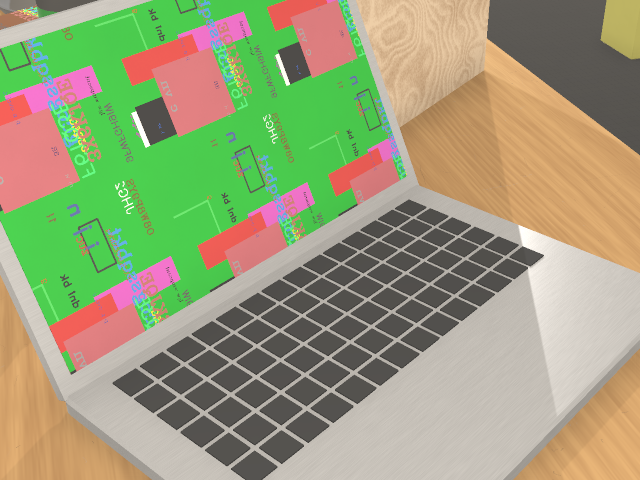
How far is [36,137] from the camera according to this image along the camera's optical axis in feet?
1.627

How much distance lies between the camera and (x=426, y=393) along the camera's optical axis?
0.497m

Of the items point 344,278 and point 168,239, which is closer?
point 168,239

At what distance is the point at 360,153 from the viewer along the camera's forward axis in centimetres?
65.2

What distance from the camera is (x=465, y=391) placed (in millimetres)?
497

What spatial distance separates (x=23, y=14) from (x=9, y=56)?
0.409 meters

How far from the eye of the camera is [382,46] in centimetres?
73.4

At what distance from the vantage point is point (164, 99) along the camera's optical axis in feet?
1.803

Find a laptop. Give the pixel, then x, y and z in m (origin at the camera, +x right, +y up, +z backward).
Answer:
(276, 257), at (-0.028, -0.011, -0.599)

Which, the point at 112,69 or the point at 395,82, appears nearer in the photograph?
the point at 112,69

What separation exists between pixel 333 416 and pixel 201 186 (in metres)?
0.168

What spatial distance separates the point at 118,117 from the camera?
529 mm

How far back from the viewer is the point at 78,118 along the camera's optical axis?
512mm

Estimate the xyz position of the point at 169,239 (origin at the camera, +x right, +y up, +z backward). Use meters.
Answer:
(-0.089, 0.000, -0.546)

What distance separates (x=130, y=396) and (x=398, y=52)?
38.8cm

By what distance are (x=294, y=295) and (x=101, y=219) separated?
0.419ft

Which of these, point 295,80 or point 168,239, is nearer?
point 168,239

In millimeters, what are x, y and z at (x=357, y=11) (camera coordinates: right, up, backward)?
(27, 162, -659)
